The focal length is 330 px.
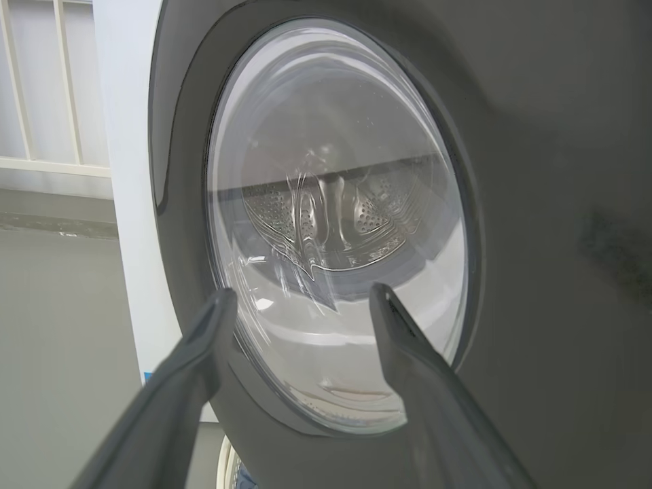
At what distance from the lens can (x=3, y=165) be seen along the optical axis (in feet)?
3.61

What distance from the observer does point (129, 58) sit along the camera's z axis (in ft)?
1.09

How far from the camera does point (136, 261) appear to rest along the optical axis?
0.44 metres

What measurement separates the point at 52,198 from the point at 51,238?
236mm

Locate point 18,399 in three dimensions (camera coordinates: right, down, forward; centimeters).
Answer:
(-55.8, 28.4, 56.8)

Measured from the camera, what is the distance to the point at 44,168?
1.14 metres

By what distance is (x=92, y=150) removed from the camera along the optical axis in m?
1.13

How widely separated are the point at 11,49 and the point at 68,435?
3.747 feet

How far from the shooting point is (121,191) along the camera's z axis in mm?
397

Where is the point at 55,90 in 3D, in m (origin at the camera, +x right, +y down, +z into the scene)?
(-0.887, -0.505, 1.022)

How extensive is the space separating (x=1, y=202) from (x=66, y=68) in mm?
570

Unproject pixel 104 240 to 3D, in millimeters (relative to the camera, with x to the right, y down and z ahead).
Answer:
(-773, -14, 1133)

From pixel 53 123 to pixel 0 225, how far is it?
409mm

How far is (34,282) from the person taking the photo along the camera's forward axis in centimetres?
86.8

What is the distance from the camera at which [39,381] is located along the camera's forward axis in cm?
61.1

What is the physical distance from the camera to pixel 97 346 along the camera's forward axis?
2.327 ft
